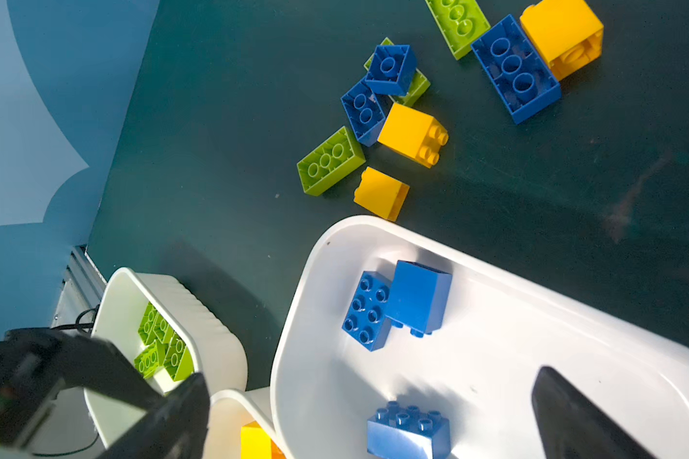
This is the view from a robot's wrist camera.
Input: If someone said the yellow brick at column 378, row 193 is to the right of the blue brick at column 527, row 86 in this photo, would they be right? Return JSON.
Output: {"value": "no"}
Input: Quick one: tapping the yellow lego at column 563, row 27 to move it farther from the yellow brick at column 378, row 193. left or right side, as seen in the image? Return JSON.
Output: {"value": "left"}
